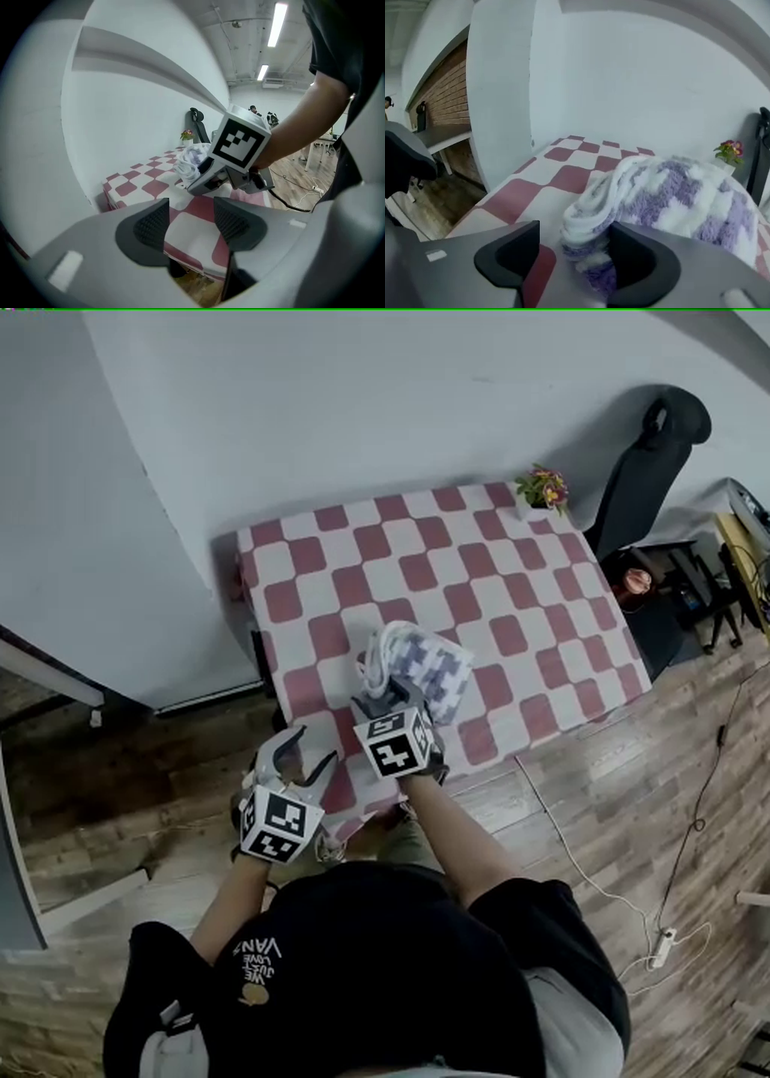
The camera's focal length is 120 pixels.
closest to cam between pixel (641,69) and pixel (572,227)?
pixel (572,227)

Is pixel (495,211) at less than 5 cm from the camera?
No.

Can you see whether pixel (513,78) or pixel (625,207) is farther from the camera?
pixel (513,78)

Need the farther of pixel (475,143) and pixel (594,70) from the camera.
pixel (475,143)

